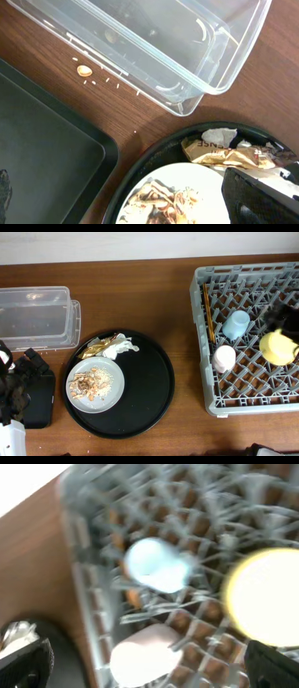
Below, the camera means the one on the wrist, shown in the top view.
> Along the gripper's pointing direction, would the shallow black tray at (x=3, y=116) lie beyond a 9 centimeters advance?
Yep.
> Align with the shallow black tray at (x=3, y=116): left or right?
Left.
